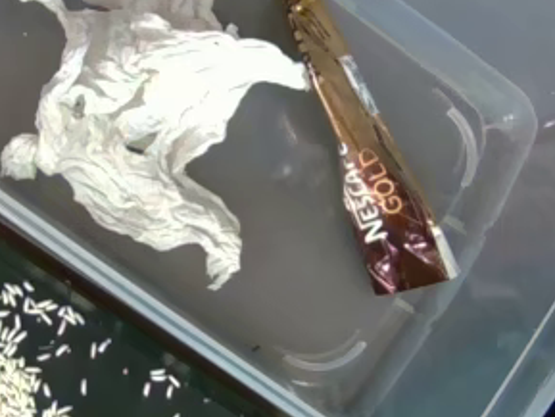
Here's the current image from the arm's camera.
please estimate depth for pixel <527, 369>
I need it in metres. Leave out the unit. 0.212
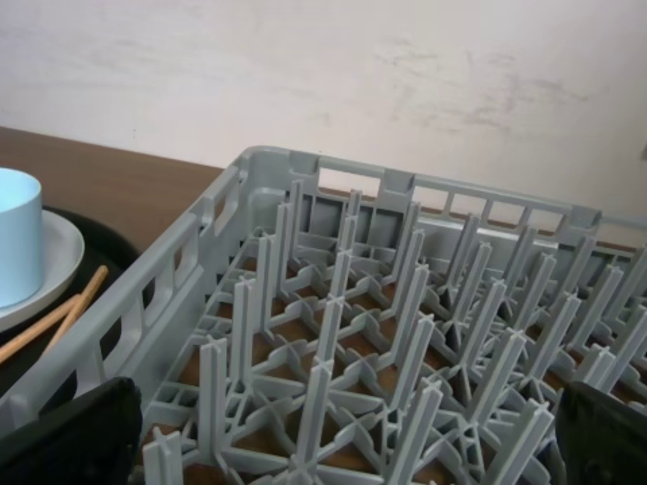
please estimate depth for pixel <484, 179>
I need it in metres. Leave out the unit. 0.589
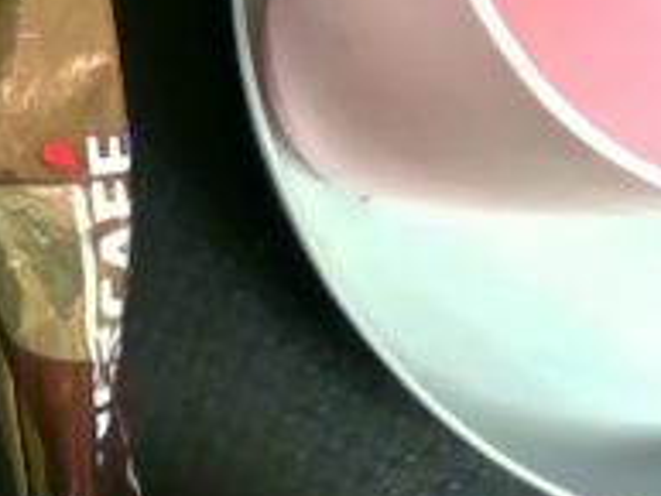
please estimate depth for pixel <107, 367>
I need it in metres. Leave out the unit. 0.149
